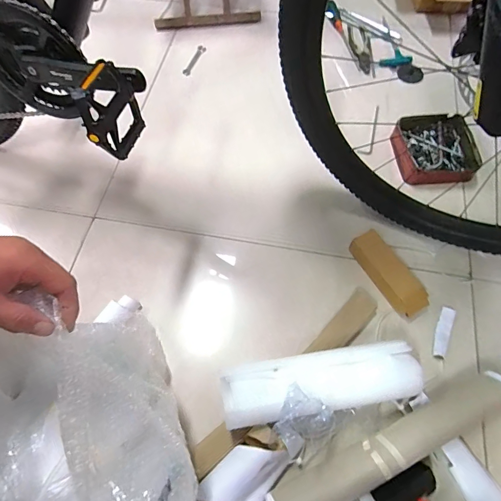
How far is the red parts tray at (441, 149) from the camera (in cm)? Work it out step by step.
Edges: (391, 148), (477, 148)
Physical size across the view ≈ 19.5 cm
Size in the image = 477 - 391 = 86 px
Focal length ≈ 360 px
Distance = focal length * physical size / size in the image = 360 * 19.5 / 86 = 81.6 cm
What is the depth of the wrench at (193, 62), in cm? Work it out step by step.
Edges: (203, 46), (184, 75)
Physical size across the view ≈ 9.9 cm
Size in the image = sqrt((203 - 184)^2 + (75 - 46)^2) = 35 px
Distance = focal length * physical size / size in the image = 360 * 9.9 / 35 = 101.8 cm
